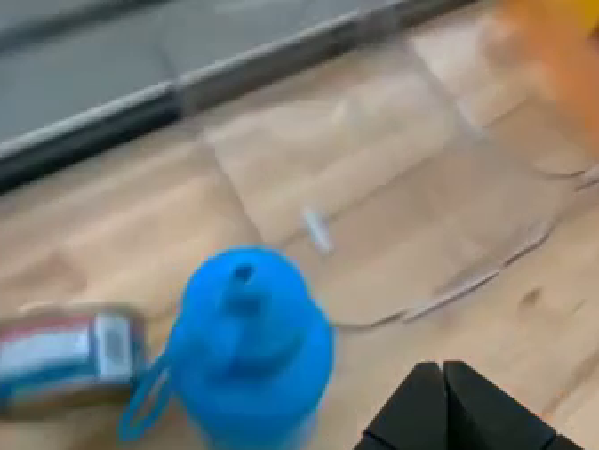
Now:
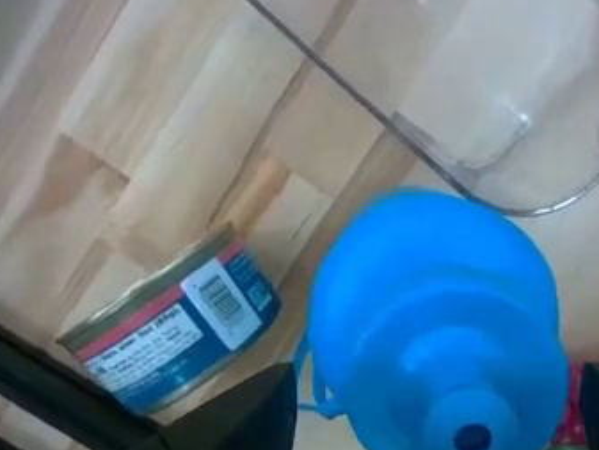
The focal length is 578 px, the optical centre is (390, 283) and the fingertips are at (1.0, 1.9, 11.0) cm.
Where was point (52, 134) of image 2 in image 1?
[53, 246]
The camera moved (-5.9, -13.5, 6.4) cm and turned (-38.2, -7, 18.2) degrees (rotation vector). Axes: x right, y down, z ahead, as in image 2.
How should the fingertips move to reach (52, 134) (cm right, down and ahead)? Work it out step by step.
Match in image 1: (53, 246)
Lens distortion: small
With the camera's turn undone = (53, 246) rotated by (38.2, 7, -18.2) degrees = (15, -68)
Parallax in y = -68 - 134 = -202 px
Pixels from centre = -68 - 283 = -351 px
Depth = (focal length * move down - pixels from centre * move ahead) / parallax = (578 * (-13.5) - (-351) * 6.4) / (-202) = (-7803 - (-2246.4)) / (-202) = -5556.6 / (-202) = 27.5 cm
Right of the camera: about -16.3 cm
Down from the camera: about -7.2 cm
From the fingertips = (right, down, depth) - fingertips = (-16.3, -7.2, 27.5) - (1.0, 1.9, 11.0) = (-17.3, -9.1, 16.5) cm
Would the fingertips close on that exact spot? no
